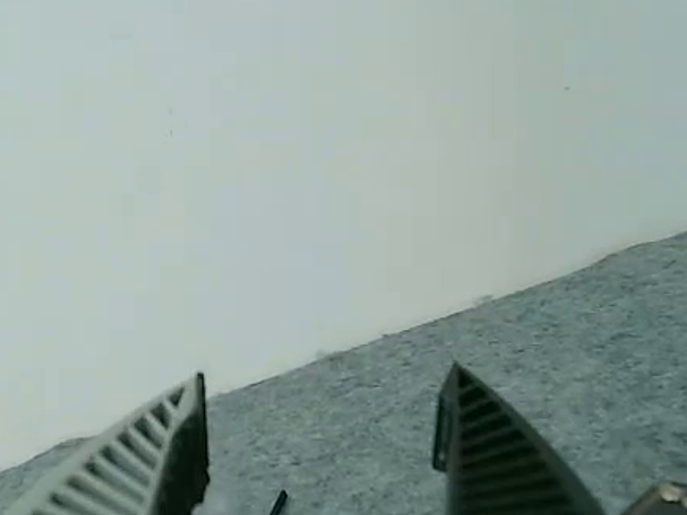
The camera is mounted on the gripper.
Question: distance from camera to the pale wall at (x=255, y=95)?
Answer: Maybe 17.5 inches.

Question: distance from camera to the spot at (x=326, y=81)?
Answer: Maybe 17.8 inches.

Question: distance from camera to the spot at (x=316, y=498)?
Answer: Maybe 14.2 inches.

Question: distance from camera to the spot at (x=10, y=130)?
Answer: Maybe 16.3 inches.

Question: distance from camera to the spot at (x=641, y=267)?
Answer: Maybe 19.8 inches.

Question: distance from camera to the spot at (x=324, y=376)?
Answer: Maybe 18.7 inches.

